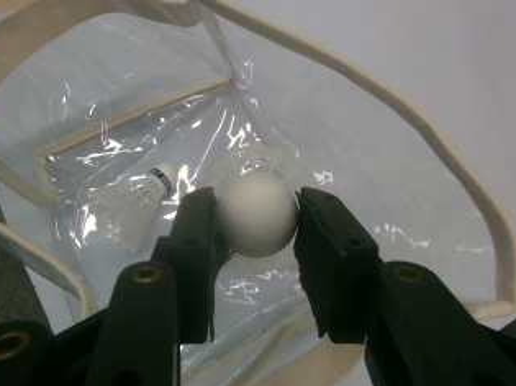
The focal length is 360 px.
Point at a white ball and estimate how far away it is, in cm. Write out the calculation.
Position in the image: (258, 208)
Edges: (227, 186), (285, 244)
Apparent size = √((285 − 227)² + (244 − 186)²) = 82 px
Actual size ≈ 2.3 cm
Distance = focal length × actual size ÷ apparent size = 360 × 2.3 ÷ 82 = 10.1 cm
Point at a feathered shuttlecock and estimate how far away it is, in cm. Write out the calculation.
Position in the image: (122, 201)
Edges: (107, 184), (154, 211)
Apparent size = √((154 − 107)² + (211 − 184)²) = 54 px
Actual size ≈ 4.5 cm
Distance = focal length × actual size ÷ apparent size = 360 × 4.5 ÷ 54 = 30.0 cm
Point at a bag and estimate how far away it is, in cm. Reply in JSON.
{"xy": [76, 92], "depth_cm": 33.9}
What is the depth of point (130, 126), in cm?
34.3
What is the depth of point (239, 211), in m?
0.095
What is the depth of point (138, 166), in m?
0.340
